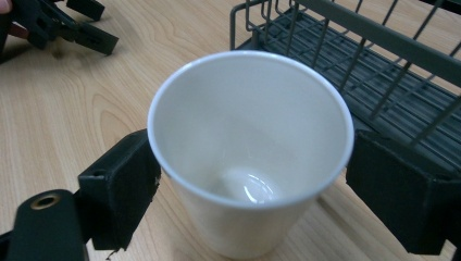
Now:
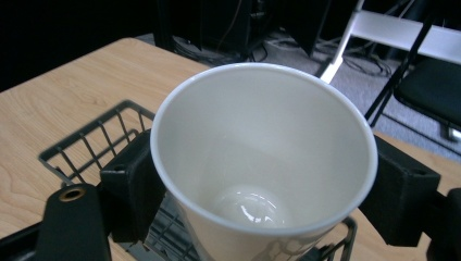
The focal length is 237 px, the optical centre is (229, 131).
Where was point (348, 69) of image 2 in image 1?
out of view
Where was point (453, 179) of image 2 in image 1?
out of view
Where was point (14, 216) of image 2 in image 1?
[176, 50]
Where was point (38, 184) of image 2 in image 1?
[193, 35]
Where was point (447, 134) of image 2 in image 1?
out of view
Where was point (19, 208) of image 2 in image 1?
[179, 46]
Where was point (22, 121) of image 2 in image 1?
out of view
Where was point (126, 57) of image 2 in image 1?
out of view
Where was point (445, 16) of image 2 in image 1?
out of view
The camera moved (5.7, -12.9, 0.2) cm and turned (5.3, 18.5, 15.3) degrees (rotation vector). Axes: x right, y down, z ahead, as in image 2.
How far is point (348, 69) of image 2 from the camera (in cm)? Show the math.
Same point in image 1: out of view, so can't triangulate
Depth by eye ≈ 161.8 cm
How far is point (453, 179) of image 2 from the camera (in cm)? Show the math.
Same point in image 1: out of view, so can't triangulate
Depth by eye ≈ 31.9 cm
